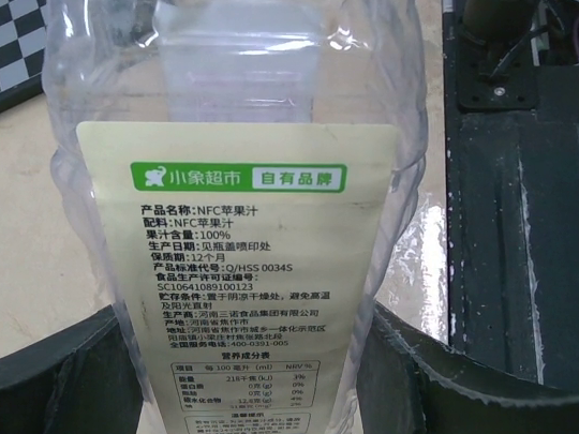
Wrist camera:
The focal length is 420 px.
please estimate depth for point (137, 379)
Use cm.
11.2 centimeters
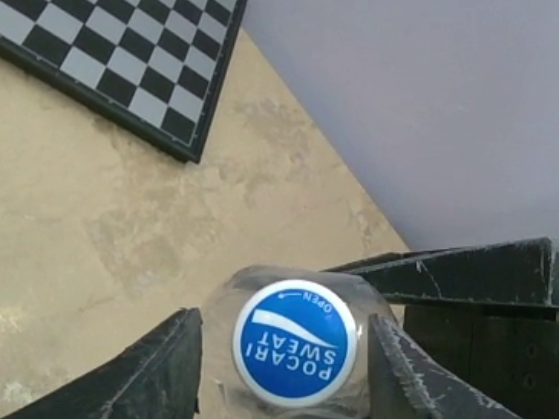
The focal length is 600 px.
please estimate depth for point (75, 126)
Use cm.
57.6 centimeters
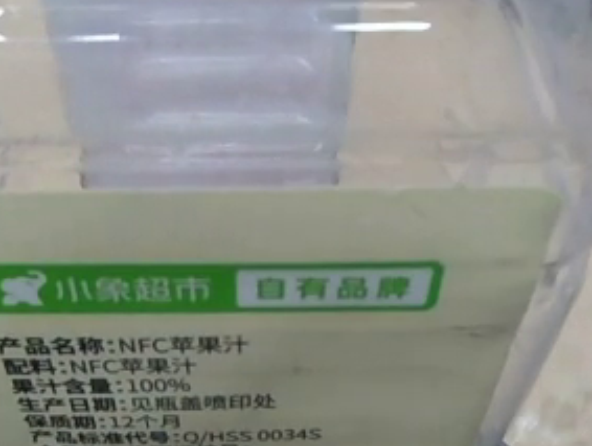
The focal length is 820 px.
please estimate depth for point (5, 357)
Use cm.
6.7 centimeters
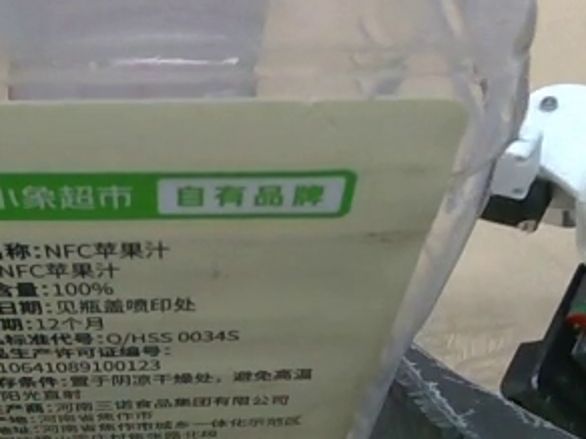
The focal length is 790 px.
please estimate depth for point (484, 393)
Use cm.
10.2 centimeters
